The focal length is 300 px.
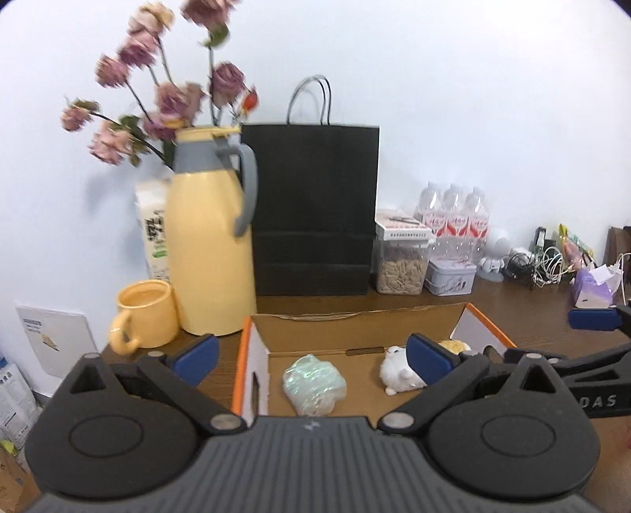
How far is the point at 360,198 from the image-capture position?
1.713 feet

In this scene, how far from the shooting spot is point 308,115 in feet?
1.842

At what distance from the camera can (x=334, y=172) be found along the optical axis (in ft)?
1.664

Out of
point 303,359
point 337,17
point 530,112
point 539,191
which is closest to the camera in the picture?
point 303,359

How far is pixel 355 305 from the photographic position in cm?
55.3

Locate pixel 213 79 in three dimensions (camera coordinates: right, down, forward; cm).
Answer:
(-14.9, -27.4, 35.7)

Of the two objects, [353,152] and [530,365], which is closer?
[530,365]

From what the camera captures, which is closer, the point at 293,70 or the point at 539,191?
the point at 293,70

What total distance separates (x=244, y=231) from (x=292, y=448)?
367 mm

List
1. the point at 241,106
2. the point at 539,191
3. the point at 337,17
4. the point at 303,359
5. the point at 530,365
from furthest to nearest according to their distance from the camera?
the point at 539,191 → the point at 337,17 → the point at 241,106 → the point at 303,359 → the point at 530,365

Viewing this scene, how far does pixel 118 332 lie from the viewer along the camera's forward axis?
0.333 m

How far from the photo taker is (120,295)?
0.393 metres

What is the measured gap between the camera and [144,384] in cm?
7.9

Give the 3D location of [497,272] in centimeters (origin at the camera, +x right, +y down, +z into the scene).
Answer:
(48.9, 2.3, 67.4)

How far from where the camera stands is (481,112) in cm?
56.9

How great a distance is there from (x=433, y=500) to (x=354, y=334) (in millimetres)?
375

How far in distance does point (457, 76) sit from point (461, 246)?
418mm

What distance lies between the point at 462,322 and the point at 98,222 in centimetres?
83.1

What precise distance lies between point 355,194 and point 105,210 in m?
0.599

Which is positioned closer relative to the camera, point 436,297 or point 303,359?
point 303,359

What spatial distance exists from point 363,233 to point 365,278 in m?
0.092

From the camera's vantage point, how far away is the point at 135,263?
650 millimetres

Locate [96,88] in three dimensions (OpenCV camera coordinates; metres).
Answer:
(-0.532, -0.430, 0.473)
